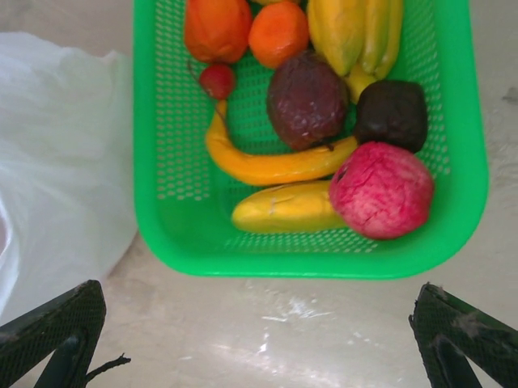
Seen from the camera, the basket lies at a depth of 12.0 inches.
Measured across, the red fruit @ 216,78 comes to 1.4 inches.
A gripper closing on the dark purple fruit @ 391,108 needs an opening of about 1.9 inches.
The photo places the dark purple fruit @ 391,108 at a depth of 8.9 inches.
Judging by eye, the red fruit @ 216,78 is 12.3 inches from the camera.
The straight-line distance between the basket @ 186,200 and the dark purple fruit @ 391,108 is 7.6 inches.
